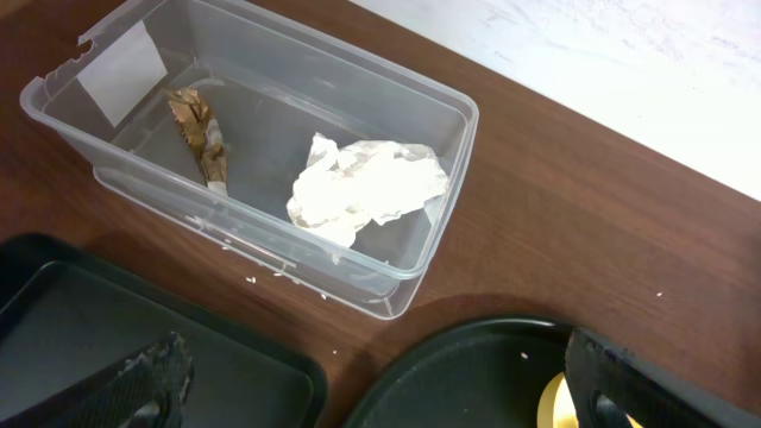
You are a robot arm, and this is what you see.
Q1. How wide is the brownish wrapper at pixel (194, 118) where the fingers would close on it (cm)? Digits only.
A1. 3.4

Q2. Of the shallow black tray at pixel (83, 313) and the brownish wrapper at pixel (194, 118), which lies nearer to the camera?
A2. shallow black tray

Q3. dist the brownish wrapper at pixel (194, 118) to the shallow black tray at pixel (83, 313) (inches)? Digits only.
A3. 7.9

